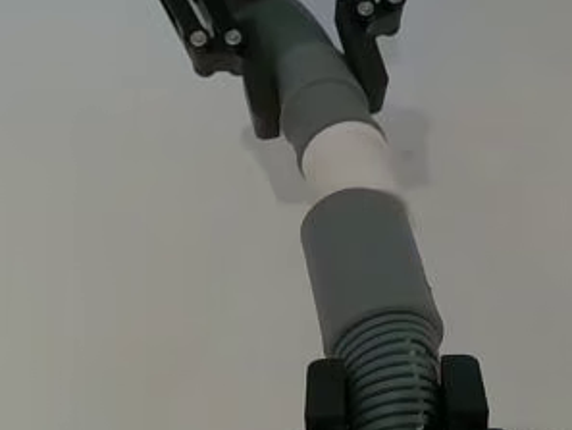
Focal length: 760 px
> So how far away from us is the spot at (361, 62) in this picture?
Roughly 248 mm
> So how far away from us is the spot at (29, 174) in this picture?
Roughly 417 mm
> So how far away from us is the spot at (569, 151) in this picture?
Roughly 463 mm
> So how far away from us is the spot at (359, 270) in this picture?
Roughly 177 mm
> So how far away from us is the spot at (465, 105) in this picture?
Roughly 503 mm
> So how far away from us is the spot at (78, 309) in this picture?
Roughly 346 mm
